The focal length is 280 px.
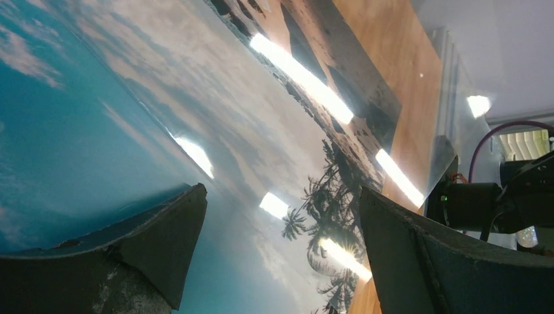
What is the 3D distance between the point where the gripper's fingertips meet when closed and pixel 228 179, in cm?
3.4

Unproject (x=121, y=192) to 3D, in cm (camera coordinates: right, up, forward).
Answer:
(-7.3, -1.5, 12.7)

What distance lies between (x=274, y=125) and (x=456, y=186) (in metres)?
0.300

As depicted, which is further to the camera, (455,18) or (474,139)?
(474,139)

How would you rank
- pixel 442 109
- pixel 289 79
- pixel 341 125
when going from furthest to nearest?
1. pixel 442 109
2. pixel 341 125
3. pixel 289 79

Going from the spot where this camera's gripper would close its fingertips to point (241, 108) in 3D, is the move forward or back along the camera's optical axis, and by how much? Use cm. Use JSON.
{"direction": "forward", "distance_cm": 2.5}

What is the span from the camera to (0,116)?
103 mm

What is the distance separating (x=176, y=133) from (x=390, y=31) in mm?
295

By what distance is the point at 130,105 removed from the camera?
0.132m

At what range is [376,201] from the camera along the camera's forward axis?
12.3 cm

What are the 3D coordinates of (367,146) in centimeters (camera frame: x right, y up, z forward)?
(8.1, 1.2, 26.8)

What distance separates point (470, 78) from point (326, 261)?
0.541 metres

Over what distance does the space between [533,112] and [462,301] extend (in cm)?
73.7

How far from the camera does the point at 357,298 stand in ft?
0.774

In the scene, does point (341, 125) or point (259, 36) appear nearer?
point (259, 36)

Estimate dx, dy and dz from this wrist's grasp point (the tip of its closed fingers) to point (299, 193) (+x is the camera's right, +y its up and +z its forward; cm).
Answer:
(1.4, -0.7, 5.3)

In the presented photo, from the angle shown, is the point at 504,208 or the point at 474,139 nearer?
the point at 504,208

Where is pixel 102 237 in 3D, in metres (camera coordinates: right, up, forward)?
(-0.052, -0.022, 0.080)

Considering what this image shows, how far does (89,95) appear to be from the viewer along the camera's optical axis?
122 millimetres

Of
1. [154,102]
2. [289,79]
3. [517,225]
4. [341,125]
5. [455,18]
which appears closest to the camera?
[154,102]

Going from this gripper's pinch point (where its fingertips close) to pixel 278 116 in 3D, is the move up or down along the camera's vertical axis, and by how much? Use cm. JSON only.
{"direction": "up", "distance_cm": 4.7}

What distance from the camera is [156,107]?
14.1 centimetres

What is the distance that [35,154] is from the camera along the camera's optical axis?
10.8cm

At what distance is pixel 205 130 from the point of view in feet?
0.517

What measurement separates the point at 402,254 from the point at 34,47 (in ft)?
0.524

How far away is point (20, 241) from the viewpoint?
0.338 ft

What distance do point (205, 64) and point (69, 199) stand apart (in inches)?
3.74
